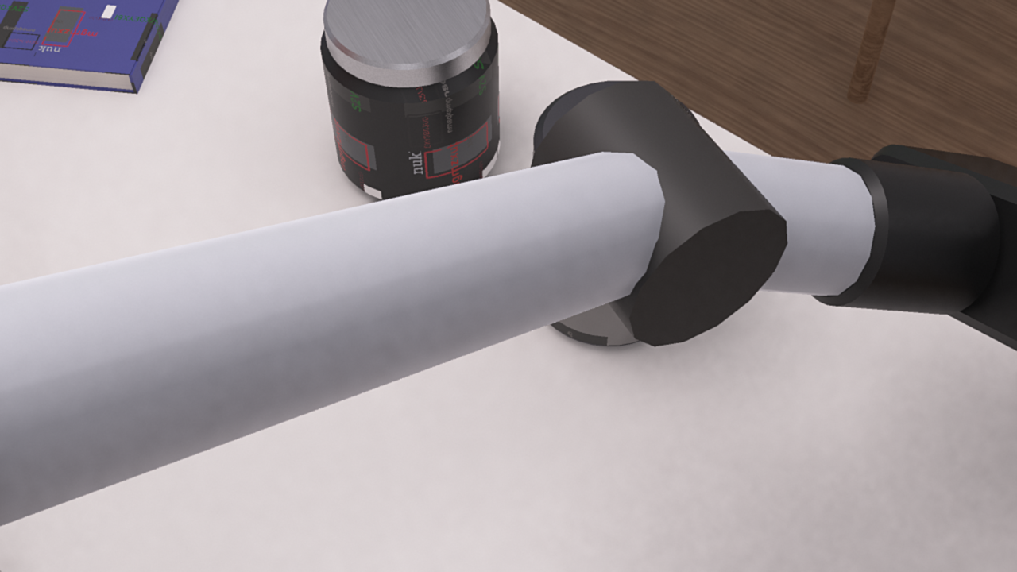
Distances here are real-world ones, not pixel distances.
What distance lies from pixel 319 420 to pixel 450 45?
185mm

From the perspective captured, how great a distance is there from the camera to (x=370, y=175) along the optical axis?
662mm

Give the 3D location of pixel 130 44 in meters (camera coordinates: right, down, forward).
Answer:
(-0.214, -0.137, 0.734)

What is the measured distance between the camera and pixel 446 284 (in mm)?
314

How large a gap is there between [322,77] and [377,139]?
0.119 metres

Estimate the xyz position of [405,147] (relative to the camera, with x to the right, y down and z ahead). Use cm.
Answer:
(-5.1, -6.8, 63.7)

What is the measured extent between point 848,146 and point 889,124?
7.4cm

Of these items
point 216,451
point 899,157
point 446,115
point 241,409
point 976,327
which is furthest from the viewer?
point 446,115

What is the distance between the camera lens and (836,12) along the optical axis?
188.7cm

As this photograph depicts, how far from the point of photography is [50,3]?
75.6cm

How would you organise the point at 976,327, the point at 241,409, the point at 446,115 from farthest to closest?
the point at 446,115 → the point at 976,327 → the point at 241,409

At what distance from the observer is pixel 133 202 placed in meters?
0.681

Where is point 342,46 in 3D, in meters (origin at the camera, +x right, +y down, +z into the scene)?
(-0.078, -0.113, 0.610)

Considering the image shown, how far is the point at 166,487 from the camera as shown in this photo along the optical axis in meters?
0.577

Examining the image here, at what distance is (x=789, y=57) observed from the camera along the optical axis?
5.999 feet

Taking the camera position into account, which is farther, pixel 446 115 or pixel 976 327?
pixel 446 115

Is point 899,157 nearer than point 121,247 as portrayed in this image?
Yes

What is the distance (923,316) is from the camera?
2.074 feet

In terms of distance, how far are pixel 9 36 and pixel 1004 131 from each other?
137.9 cm

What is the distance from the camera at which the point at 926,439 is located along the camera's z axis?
0.590 meters

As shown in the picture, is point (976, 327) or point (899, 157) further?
point (899, 157)

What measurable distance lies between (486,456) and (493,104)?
18.1cm
